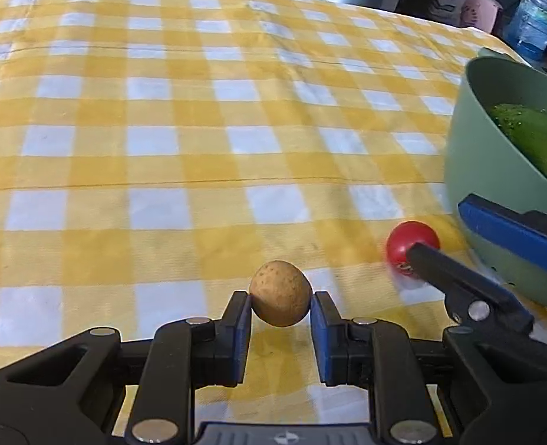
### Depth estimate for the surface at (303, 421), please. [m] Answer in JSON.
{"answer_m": 0.159}

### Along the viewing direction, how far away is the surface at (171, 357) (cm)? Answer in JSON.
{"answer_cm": 8.7}

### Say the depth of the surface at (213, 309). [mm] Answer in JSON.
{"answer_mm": 185}

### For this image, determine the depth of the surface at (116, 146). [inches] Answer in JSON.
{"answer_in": 9.3}

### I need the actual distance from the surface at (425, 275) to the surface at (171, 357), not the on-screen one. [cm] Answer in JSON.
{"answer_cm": 10.9}

